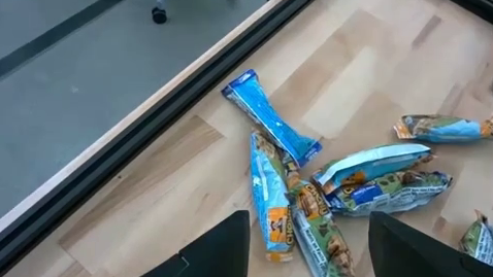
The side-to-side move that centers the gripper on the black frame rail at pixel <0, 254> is 23.0cm left.
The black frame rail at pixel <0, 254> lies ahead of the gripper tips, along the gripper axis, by 12.4cm.
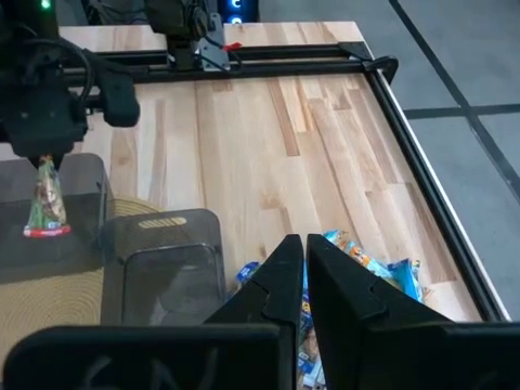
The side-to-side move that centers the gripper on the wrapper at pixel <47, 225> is 25.9cm left.
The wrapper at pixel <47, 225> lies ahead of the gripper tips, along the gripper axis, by 24.5cm.
